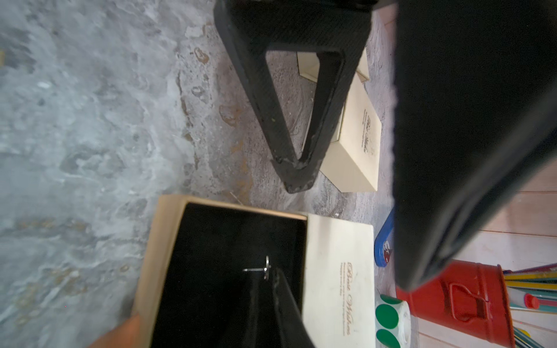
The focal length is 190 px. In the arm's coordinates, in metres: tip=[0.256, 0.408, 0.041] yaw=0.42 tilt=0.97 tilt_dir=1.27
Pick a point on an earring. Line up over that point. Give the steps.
Earring: pixel (266, 268)
Spot straight below the gripper: (266, 281)
Offset right in the picture ≈ 0.000 m
Offset up in the picture ≈ 0.005 m
Picture right, in the arm's axes = (cos(yaw), sin(yaw)) = (cos(0.42), sin(0.42)) = (0.913, 0.408)
Picture up, in the arm's axes = (-sin(yaw), cos(yaw)) = (-0.408, 0.913)
Move = offset right * picture right + offset up * picture up = 0.000 * (0.913, 0.408) + 0.005 * (-0.408, 0.913) = (-0.002, 0.005) m
Goal = tip + move = (0.256, 0.408) + (-0.002, 0.005) = (0.254, 0.413) m
Length of the move = sqrt((-0.002)^2 + 0.005^2) = 0.005 m
Lined up before the move (within 0.02 m)? 0.005 < 0.02, so yes
